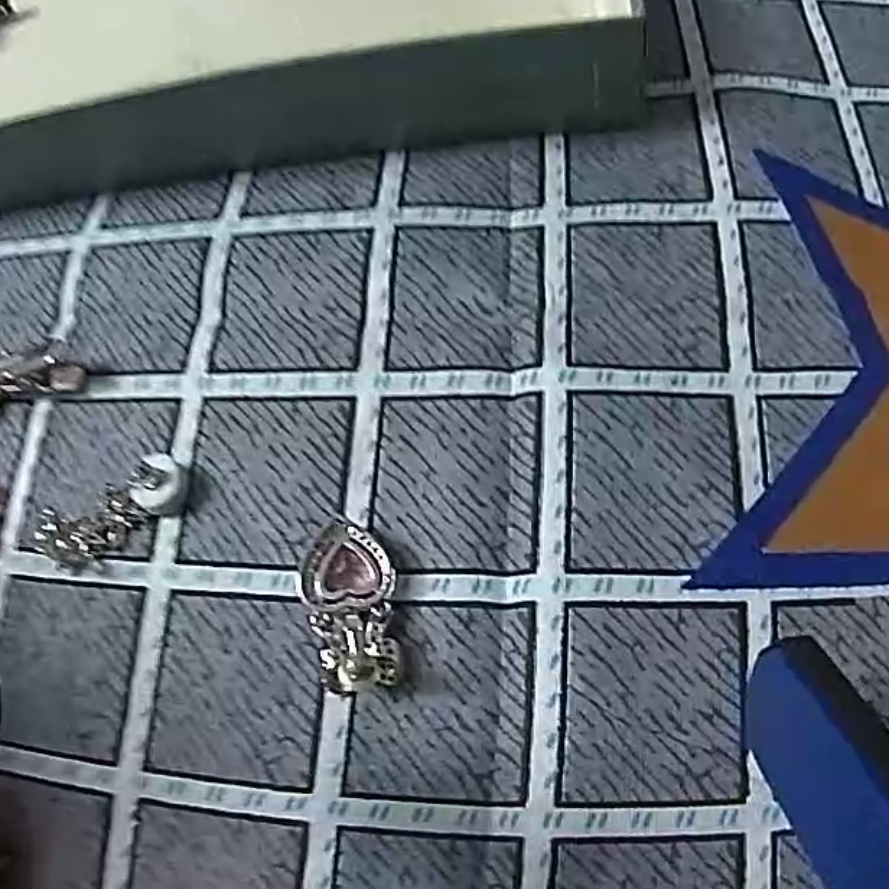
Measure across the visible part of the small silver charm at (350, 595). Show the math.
Physical size ≈ 3.3 cm
Edge pixels: (335, 520), (368, 686)
Apparent size = √((368 - 335)² + (686 - 520)²) = 169 px
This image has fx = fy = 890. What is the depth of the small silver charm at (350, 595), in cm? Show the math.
Distance = focal length · physical size / apparent size = 890 · 3.3 / 169 = 17.4 cm
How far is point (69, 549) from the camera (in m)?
0.181
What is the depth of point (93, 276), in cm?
21.5
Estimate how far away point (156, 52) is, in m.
0.248
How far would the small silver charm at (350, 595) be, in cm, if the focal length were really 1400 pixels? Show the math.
Distance = focal length · physical size / apparent size = 1400 · 3.3 / 169 = 27.3 cm
